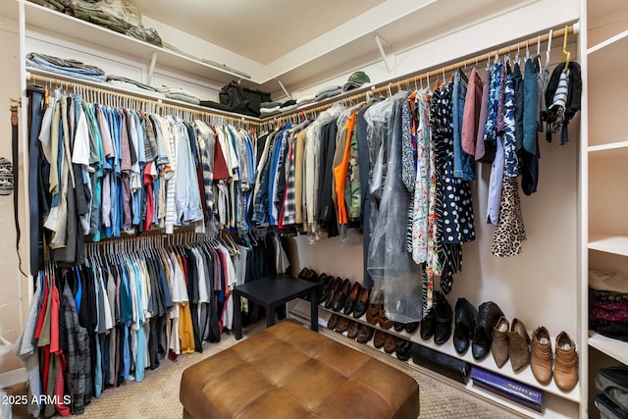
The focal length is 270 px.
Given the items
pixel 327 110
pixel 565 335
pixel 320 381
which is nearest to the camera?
pixel 320 381

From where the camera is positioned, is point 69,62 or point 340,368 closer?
point 340,368

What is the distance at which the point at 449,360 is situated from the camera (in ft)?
5.18

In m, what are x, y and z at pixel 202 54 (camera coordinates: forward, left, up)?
(2.49, 1.01, 1.41)

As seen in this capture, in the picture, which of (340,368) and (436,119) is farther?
(436,119)

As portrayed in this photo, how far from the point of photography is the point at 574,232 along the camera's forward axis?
55.3 inches

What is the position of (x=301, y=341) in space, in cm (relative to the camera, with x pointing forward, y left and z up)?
(134, 6, -65)

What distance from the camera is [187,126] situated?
1.92 metres

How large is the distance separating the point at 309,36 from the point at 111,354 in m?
2.82

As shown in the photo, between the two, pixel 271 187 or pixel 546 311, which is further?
pixel 271 187

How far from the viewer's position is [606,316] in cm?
116

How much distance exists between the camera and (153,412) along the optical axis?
146 centimetres

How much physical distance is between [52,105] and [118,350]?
1.44 metres

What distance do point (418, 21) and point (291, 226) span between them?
5.15 feet

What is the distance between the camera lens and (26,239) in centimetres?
154

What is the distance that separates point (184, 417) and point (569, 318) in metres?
1.92

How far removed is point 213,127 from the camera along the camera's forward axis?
6.95 feet

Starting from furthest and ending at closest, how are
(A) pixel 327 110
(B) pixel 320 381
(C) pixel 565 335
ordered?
(A) pixel 327 110
(C) pixel 565 335
(B) pixel 320 381

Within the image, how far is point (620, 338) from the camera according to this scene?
3.61 feet

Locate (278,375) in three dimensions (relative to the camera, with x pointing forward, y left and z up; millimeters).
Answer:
(1101, 144, -667)

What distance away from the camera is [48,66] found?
1.50 m

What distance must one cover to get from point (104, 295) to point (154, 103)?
128cm

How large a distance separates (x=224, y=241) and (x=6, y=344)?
1.34 m
